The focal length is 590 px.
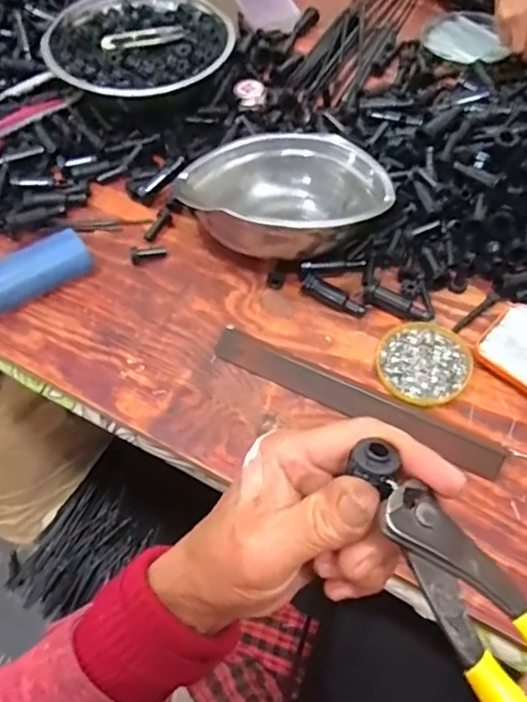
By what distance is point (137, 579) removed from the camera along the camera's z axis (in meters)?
0.293

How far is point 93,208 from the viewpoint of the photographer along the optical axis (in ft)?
2.258

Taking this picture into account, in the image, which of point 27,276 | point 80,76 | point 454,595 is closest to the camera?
point 454,595

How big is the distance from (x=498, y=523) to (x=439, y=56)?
675mm

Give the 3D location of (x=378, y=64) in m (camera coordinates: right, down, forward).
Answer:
(0.162, -0.403, 0.824)

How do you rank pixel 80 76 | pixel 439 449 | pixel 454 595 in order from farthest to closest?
pixel 80 76
pixel 439 449
pixel 454 595

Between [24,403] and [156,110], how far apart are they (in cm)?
53.4

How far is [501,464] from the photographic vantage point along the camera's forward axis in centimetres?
47.8

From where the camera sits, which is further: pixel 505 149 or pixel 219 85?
pixel 219 85

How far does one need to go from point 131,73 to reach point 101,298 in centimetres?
30.8

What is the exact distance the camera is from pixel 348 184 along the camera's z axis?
1.932 feet

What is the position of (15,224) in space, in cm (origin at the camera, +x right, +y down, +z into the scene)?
(-27.2, -14.0, 66.0)

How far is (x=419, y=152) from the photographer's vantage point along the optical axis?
649mm

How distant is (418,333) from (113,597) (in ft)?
1.216

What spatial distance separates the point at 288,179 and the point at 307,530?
48.6 centimetres

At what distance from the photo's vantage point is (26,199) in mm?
666

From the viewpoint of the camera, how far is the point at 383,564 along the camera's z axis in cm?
24.3

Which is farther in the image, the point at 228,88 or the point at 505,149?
the point at 228,88

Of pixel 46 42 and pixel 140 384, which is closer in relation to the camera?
pixel 140 384

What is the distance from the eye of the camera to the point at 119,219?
686 mm

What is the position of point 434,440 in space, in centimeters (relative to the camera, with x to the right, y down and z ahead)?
(14.3, 7.5, 49.5)

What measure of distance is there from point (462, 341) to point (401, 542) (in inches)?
14.53

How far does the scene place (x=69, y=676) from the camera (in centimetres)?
29.4
